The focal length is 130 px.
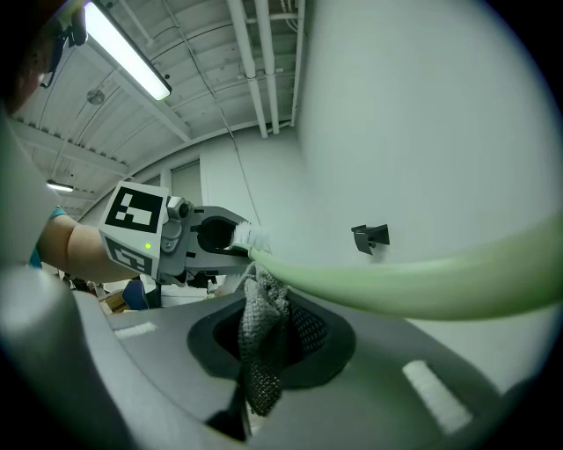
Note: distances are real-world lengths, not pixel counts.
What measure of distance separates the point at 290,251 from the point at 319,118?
59.35 inches

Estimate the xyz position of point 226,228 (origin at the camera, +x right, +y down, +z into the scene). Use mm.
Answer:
(-84, 10, 197)

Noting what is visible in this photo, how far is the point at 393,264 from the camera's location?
1.603 feet

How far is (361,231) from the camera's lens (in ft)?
1.960

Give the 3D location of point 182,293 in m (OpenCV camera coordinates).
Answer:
(-1.645, 1.210, 1.764)

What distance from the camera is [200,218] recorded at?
0.556 feet

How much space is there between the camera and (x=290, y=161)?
1745mm

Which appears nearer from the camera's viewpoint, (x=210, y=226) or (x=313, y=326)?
(x=313, y=326)

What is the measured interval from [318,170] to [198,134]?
186.1cm

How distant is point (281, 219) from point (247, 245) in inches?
61.83

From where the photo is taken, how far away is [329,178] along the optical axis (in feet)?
3.548

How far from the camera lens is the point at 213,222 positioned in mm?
183

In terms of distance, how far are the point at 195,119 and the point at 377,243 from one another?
249.4 cm

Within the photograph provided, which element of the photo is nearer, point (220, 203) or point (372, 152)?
point (372, 152)

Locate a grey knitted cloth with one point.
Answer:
[259, 338]

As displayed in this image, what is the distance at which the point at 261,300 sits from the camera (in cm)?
7.9

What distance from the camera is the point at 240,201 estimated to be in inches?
69.12

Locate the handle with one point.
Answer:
[404, 284]

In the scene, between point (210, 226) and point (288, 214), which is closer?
point (210, 226)
